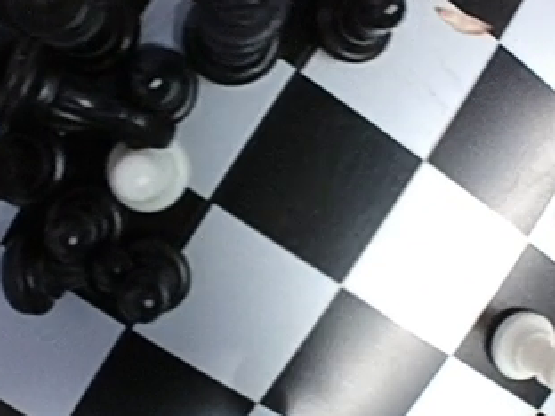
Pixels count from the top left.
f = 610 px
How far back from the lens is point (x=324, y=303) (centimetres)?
12.7cm.
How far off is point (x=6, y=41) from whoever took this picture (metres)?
0.104m.
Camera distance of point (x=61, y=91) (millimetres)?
96mm.
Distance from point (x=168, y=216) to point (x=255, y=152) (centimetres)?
2.2cm.
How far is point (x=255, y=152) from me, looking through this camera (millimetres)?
121mm.
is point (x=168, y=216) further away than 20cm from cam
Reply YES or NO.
NO.
